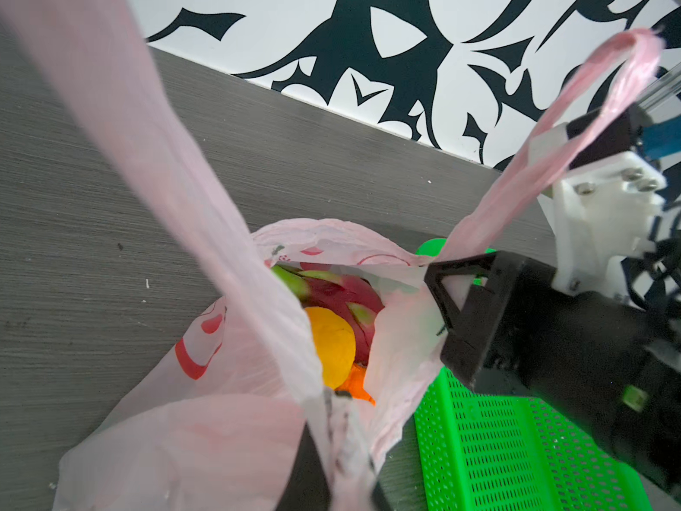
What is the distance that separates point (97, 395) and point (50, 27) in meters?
0.283

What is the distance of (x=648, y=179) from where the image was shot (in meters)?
0.120

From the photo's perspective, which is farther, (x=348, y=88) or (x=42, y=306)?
(x=348, y=88)

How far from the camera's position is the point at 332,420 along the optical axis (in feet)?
0.265

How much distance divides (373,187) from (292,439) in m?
0.412

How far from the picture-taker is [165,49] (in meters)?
0.469

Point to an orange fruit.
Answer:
[360, 384]

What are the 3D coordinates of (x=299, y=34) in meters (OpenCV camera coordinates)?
(-0.072, -0.364, 0.496)

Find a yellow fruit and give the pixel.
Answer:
(332, 345)

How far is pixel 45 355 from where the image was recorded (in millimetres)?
238

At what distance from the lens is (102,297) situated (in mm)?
275

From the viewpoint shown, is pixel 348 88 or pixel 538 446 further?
pixel 348 88

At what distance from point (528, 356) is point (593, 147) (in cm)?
8.9

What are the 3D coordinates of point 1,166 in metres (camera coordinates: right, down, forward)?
(-0.355, -0.087, 0.281)

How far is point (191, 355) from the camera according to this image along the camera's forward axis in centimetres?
28.2

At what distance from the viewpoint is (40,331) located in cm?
24.4

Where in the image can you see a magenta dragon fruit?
[341,293]

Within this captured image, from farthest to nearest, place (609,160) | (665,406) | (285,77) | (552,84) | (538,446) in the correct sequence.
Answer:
(552,84) → (285,77) → (538,446) → (609,160) → (665,406)

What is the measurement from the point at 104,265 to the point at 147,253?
0.040 m

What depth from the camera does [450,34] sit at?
53.7 cm
